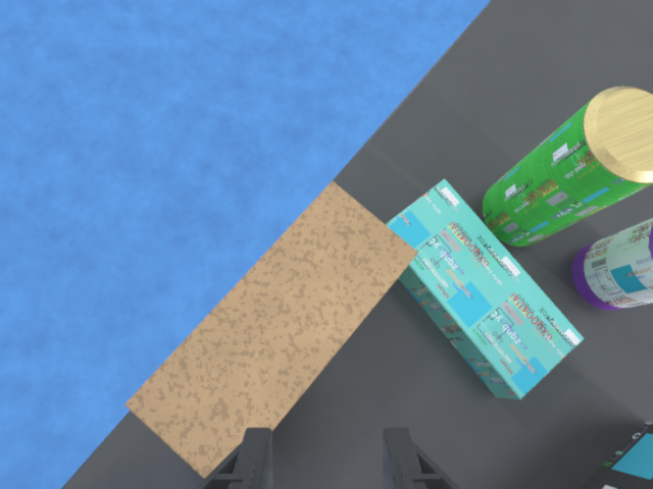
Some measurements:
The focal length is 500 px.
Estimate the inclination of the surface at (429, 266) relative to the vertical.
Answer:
90 deg
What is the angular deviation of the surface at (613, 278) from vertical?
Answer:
0 deg
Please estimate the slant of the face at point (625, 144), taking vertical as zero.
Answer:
90 deg
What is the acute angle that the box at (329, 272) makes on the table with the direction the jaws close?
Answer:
50 deg
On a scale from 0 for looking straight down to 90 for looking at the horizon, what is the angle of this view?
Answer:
16 deg
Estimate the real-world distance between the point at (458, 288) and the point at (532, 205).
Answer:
6.8 centimetres
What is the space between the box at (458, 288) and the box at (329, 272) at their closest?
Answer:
0.7 centimetres
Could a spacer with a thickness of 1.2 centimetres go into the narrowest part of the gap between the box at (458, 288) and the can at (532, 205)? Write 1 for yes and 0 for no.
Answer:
1
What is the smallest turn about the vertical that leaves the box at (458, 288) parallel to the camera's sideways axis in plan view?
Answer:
51 deg
